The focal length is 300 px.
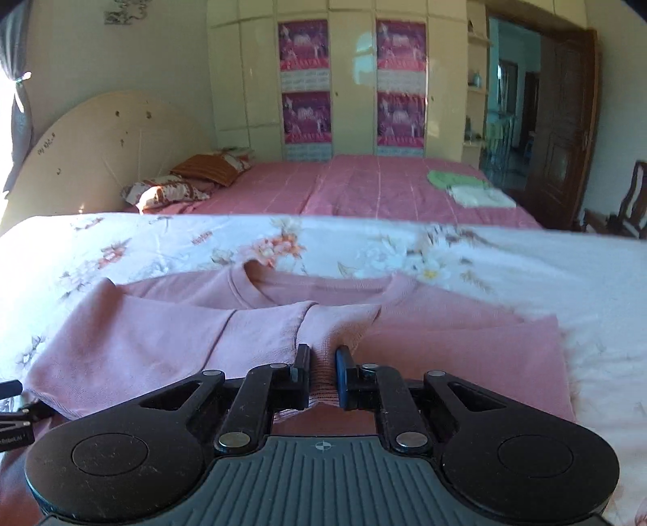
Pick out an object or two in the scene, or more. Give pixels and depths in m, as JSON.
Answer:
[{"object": "floral sheet", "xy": [566, 275], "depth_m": 0.318}, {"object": "sweater", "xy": [445, 348], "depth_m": 0.246}, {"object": "wardrobe", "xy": [251, 81], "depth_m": 2.028}]

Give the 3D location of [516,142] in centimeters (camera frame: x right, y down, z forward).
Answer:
(319.7, -226.9, 388.4)

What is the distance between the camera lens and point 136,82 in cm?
121.5

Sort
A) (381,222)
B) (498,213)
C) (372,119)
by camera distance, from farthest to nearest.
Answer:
(372,119) > (498,213) > (381,222)

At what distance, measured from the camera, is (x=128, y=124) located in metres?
1.216

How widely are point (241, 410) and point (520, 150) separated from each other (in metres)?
5.477

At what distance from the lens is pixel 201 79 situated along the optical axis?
187.2 cm

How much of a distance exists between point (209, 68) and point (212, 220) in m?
2.341

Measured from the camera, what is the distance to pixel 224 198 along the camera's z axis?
4.715 feet

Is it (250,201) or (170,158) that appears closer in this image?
(250,201)

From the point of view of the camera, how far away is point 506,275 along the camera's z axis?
1.084ft

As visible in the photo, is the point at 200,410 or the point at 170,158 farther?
the point at 170,158

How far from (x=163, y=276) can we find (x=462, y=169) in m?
1.747

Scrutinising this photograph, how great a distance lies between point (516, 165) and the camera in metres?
3.658

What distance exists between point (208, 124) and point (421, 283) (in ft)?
8.115

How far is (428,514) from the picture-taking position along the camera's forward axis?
0.119 ft

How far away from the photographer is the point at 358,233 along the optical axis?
16.62 inches

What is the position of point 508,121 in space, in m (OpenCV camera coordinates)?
(2.715, -2.308, 3.388)
